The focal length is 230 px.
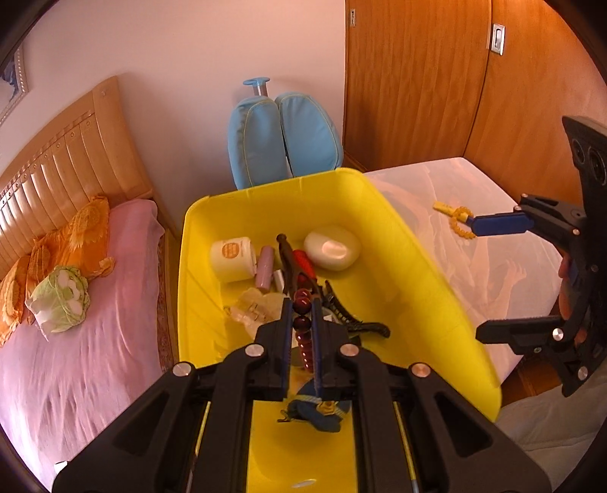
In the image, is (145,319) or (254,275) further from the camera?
(145,319)

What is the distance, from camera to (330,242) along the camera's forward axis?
1.091 ft

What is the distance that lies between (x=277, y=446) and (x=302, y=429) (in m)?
0.04

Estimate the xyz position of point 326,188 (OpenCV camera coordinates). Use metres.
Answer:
(0.035, -0.083, 0.312)

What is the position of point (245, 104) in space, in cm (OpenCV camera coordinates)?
(-18.2, -47.5, 64.2)

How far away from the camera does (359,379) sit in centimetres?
6.3

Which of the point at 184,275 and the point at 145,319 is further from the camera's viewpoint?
the point at 145,319

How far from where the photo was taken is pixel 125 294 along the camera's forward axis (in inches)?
21.94

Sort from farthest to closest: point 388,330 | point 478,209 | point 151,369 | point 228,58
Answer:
1. point 228,58
2. point 151,369
3. point 478,209
4. point 388,330

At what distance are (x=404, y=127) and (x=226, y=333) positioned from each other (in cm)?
93.8

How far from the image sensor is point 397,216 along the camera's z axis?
0.23m

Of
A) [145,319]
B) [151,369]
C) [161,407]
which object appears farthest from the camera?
[145,319]

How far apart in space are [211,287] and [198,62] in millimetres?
967

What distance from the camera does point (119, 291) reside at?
0.56m

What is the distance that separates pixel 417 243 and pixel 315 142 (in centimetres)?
71.5

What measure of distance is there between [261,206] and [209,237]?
3.20 inches

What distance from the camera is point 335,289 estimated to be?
31.2 cm

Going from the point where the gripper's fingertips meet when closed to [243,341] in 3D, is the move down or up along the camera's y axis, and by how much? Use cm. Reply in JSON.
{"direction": "down", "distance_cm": 8.2}

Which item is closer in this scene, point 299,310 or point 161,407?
point 161,407

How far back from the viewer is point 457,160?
0.56 meters

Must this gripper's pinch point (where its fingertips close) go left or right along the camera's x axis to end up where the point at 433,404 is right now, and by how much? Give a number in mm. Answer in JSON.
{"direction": "right", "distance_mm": 39}

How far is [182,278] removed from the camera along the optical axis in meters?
0.19

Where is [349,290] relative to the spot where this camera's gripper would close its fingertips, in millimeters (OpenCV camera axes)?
(67, 23, 180)

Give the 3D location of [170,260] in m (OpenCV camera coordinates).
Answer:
(-0.622, 0.058, 0.988)

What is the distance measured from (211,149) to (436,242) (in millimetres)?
1054

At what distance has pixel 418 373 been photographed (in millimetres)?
62

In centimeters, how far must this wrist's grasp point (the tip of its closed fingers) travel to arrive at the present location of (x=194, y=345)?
11.2
